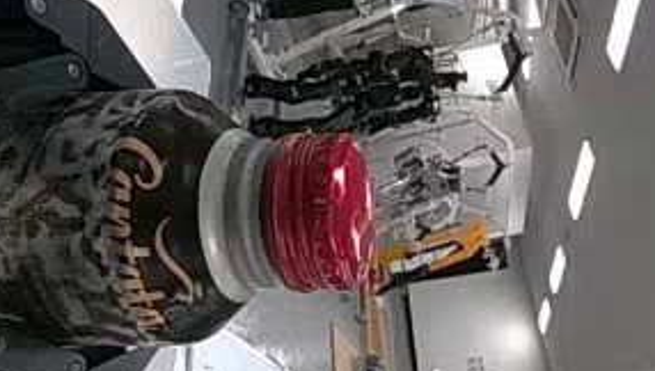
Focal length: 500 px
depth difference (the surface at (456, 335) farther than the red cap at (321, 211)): 7.562 m
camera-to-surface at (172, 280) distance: 0.123 m
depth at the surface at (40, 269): 0.124 m
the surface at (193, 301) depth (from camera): 0.127 m
